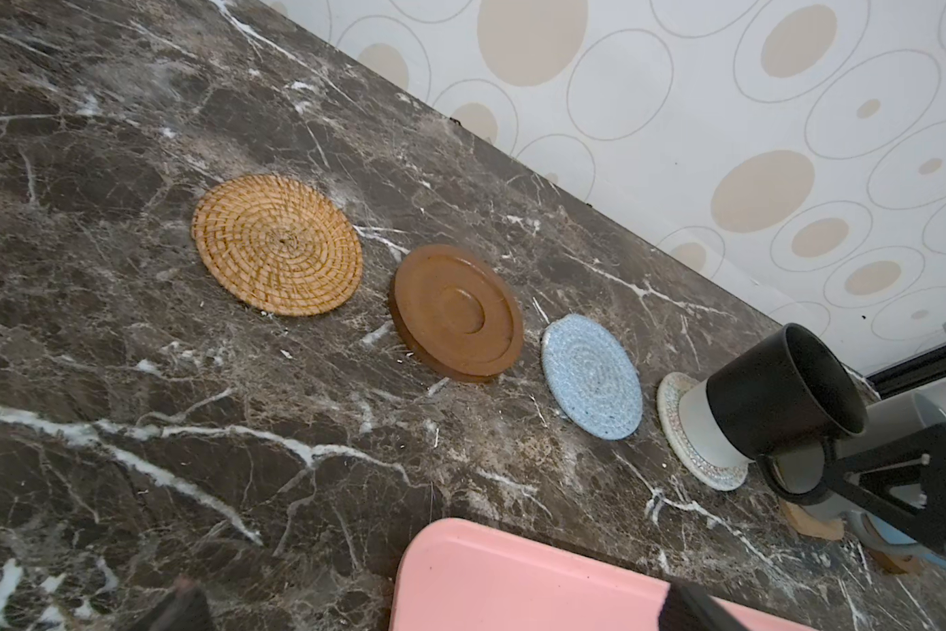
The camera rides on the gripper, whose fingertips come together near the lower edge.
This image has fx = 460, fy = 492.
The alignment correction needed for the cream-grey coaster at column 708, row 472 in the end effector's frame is 23.8 cm right and 17.5 cm down.
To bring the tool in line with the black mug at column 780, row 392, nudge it right.
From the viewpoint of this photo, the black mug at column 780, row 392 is 33.5 cm away.
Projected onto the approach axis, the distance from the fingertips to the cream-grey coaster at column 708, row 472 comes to 24.7 cm.
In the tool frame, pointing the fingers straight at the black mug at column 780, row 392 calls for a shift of 25.4 cm right and 8.6 cm down.
